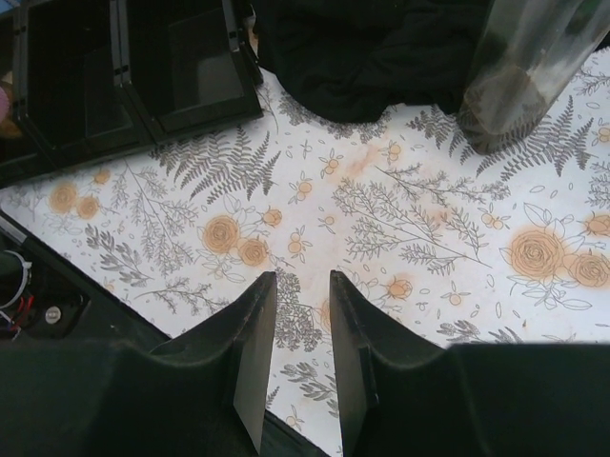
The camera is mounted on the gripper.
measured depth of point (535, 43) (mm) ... 208
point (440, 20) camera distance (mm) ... 306
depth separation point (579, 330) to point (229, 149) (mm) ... 111
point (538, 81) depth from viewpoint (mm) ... 239
